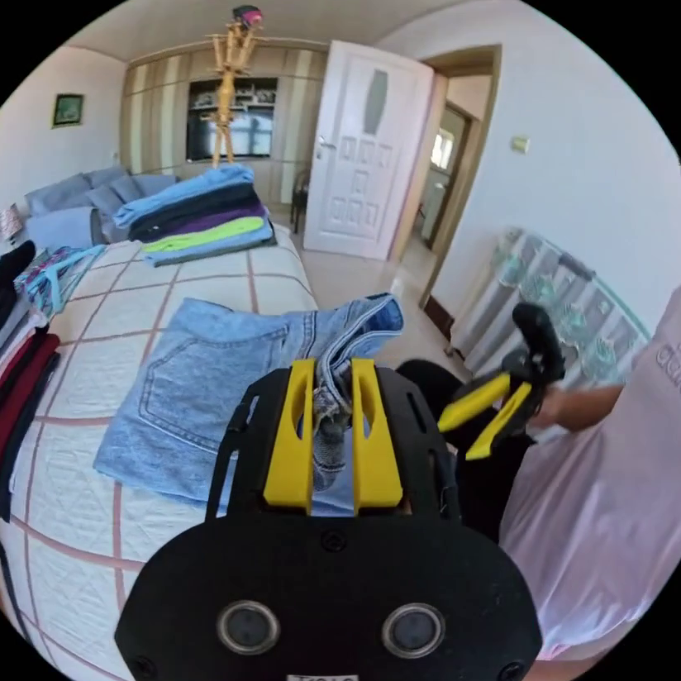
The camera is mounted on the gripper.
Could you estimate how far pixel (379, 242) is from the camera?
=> 8.9 feet
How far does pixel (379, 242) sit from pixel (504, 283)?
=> 5.9 feet
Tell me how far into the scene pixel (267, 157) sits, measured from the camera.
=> 10.9 feet
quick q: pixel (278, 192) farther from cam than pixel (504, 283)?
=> yes
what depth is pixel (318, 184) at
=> 7.0 feet
